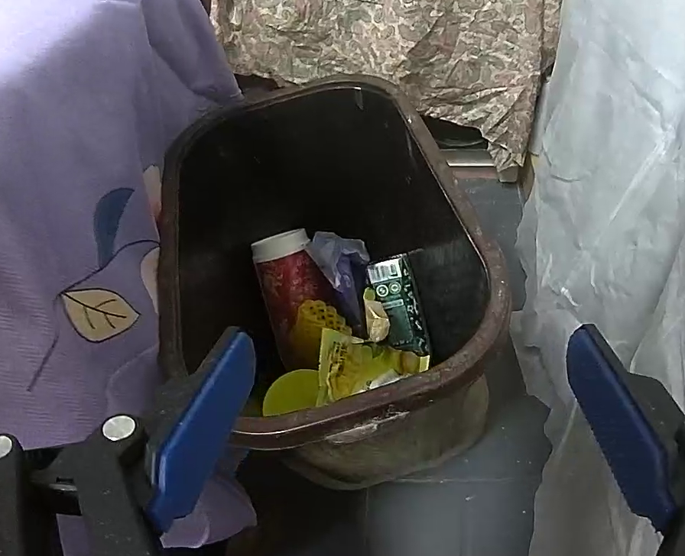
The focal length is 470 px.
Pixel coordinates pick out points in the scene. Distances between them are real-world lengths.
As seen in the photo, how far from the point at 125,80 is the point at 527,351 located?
0.618 metres

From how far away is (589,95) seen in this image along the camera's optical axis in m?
0.378

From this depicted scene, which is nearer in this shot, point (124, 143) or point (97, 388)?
point (97, 388)

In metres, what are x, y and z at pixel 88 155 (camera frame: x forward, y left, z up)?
(0.214, 0.134, 0.057)

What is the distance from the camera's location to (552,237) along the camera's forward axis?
51.9 cm

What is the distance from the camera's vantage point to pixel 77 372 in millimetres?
188

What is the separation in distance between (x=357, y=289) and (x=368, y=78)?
195 millimetres

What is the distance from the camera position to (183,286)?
1.035ft

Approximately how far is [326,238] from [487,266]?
0.222 meters

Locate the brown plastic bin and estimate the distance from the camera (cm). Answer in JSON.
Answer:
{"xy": [410, 408], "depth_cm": 23.9}

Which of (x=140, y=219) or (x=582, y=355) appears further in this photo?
(x=140, y=219)

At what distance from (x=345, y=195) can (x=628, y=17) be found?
1.086ft

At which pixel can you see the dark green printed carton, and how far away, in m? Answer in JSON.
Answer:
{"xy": [404, 302], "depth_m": 0.461}

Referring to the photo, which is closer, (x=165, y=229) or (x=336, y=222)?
(x=165, y=229)

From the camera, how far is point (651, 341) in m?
0.257

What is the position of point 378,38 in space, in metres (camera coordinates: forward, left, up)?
(0.701, -0.052, 0.391)

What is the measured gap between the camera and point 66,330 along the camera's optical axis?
192mm

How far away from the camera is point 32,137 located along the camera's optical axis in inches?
6.83

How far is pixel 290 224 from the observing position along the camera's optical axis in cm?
52.1
